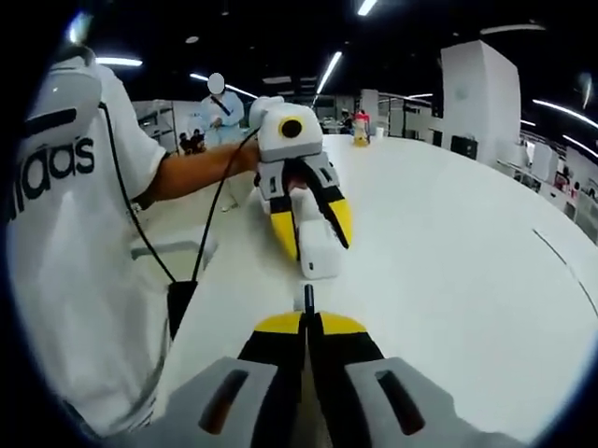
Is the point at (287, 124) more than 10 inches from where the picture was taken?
no
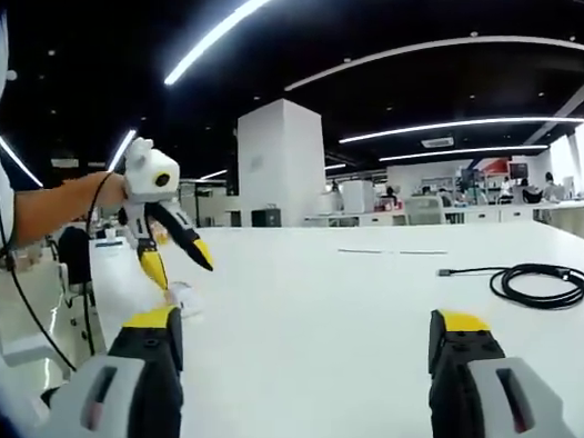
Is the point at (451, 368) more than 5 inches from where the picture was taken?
no
